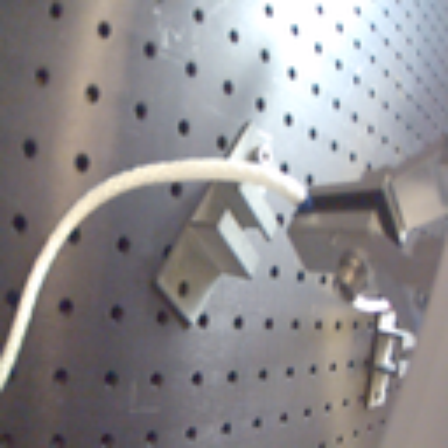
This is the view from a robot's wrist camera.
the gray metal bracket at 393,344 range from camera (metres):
0.324
